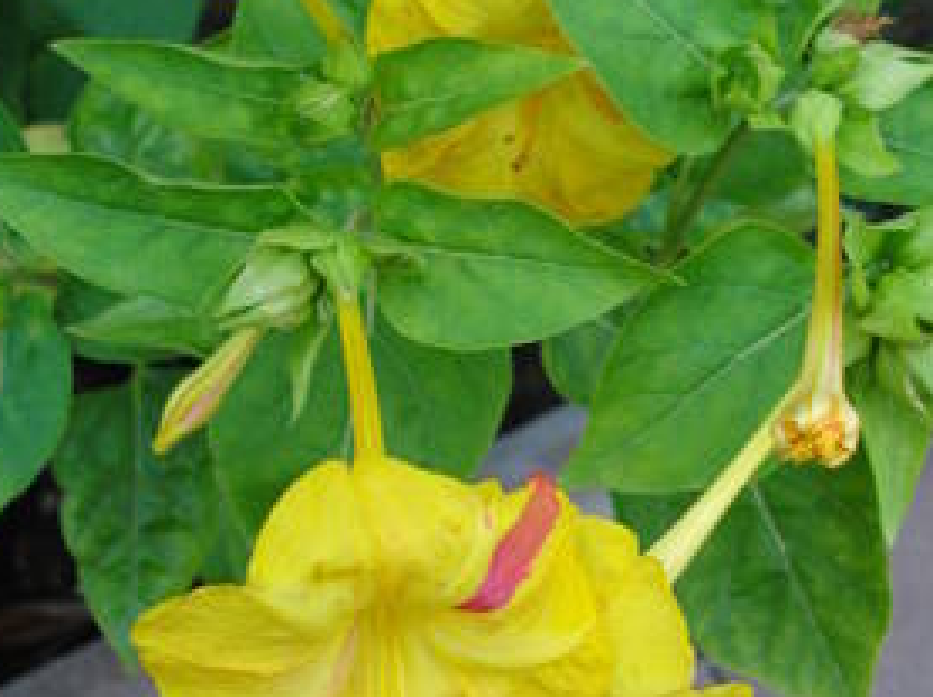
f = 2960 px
1. I'd like to know the distance between the green leaf at 126,220 and the elongated bud at 823,358. (in centimeters) A rough figure will do. Don't use digits.
six centimetres
